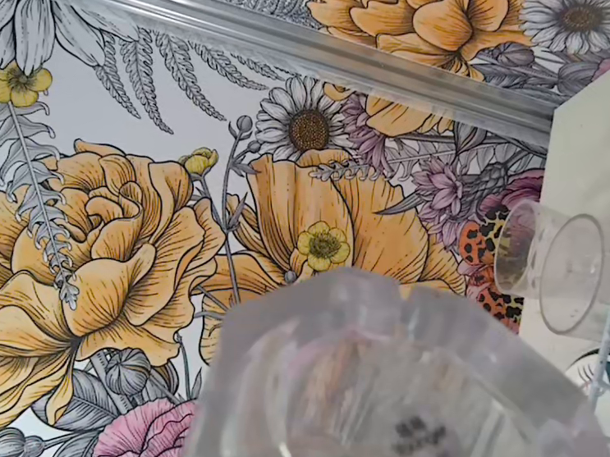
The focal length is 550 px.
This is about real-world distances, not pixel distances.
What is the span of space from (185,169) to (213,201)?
0.167 ft

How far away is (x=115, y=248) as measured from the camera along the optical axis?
687 millimetres

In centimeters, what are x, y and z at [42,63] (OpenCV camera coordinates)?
(-32.2, -19.1, 71.6)

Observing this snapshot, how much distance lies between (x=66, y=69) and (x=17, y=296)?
0.27 metres

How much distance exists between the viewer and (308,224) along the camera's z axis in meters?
0.71

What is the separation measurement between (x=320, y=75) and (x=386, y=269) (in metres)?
0.26

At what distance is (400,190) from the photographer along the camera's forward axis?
0.72 m

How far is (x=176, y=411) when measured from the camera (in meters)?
0.66

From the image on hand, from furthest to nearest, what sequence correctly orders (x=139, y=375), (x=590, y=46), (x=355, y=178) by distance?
(x=355, y=178), (x=139, y=375), (x=590, y=46)

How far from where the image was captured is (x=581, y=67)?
0.62 m

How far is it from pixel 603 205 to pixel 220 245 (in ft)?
1.43

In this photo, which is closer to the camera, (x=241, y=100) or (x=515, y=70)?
(x=515, y=70)

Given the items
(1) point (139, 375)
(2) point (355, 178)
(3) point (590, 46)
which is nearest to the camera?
(3) point (590, 46)

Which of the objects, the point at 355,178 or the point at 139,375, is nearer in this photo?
the point at 139,375

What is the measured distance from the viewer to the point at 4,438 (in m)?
0.65

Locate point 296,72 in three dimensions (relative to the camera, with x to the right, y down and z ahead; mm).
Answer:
(-8, -192, 735)

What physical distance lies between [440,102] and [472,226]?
16.3 cm

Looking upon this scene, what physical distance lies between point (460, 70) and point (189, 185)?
374 mm

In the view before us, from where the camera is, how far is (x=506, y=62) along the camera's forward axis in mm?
658

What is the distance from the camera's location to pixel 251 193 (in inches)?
27.84

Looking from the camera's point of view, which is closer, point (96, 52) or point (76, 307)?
point (76, 307)

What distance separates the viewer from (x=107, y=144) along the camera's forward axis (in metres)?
0.70

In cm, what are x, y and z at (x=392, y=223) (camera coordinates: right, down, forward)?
(11.6, -0.4, 71.2)
